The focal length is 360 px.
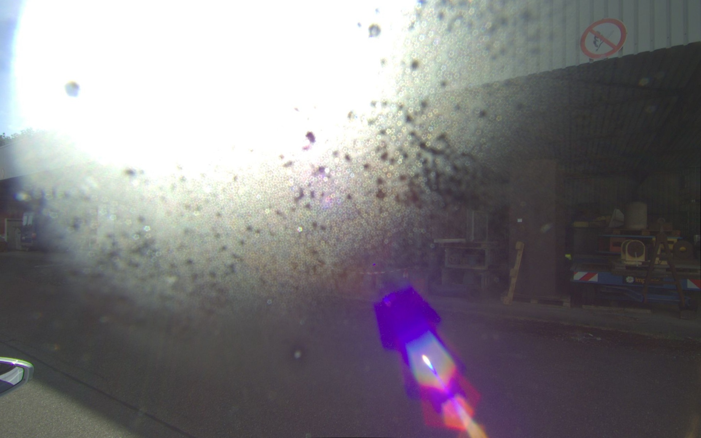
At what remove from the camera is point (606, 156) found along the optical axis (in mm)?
14729

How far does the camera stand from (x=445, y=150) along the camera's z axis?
50.4 feet

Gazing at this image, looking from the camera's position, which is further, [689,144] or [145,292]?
[689,144]

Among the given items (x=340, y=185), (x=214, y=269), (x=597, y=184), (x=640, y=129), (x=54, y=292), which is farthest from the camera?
(x=340, y=185)

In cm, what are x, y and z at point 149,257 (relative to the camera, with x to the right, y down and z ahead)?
(-609, 92, 1083)

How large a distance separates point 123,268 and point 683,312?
45.8 feet

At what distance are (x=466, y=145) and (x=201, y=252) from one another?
10853 millimetres

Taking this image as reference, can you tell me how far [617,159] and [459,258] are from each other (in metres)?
12.1

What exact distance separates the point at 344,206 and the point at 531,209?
729 inches

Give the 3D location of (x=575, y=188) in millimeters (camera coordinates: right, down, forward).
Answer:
(11115, -1780, 17715)

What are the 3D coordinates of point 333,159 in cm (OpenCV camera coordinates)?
(-85, -318, 1787)

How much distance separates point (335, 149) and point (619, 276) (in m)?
12.3

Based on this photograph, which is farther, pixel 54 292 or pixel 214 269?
pixel 214 269

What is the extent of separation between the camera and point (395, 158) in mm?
16578

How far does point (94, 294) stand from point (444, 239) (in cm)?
766

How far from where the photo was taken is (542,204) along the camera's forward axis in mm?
6787

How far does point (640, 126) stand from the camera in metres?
11.8

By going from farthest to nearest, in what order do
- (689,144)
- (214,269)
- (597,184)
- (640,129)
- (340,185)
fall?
1. (340,185)
2. (597,184)
3. (689,144)
4. (640,129)
5. (214,269)

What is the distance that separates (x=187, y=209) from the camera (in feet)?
48.5

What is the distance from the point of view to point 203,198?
15.5 meters

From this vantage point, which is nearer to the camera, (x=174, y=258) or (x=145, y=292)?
(x=145, y=292)

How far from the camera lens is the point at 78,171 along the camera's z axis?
23618mm

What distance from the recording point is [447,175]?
19.4 meters
